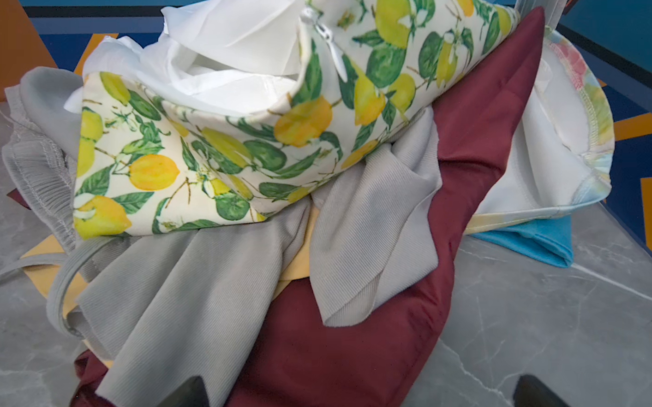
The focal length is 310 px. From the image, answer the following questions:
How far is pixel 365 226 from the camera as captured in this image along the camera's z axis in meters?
0.162

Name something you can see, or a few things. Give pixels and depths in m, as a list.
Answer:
- maroon garment (335, 377): 0.154 m
- lemon-print fabric (235, 147): 0.139 m
- cloth (527, 242): 0.215 m

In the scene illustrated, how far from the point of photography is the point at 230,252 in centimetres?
19.7

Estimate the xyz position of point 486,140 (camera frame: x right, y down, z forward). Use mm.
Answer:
(107, -39, 196)

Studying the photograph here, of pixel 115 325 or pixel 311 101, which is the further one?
pixel 115 325

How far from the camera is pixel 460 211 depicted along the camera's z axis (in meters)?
0.181

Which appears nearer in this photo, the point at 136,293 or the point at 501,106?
the point at 136,293

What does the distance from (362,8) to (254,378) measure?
16.8 centimetres

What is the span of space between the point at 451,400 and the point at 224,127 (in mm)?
165

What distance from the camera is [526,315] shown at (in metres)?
0.182

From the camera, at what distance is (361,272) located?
158mm

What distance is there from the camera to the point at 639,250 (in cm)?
21.1

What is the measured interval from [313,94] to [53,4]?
42.5cm

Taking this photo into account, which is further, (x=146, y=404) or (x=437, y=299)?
(x=437, y=299)

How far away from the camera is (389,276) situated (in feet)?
0.516

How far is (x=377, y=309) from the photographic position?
0.163 m

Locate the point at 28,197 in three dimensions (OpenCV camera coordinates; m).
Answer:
(-0.212, -0.004, 0.251)

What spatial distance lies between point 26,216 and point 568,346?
391 millimetres
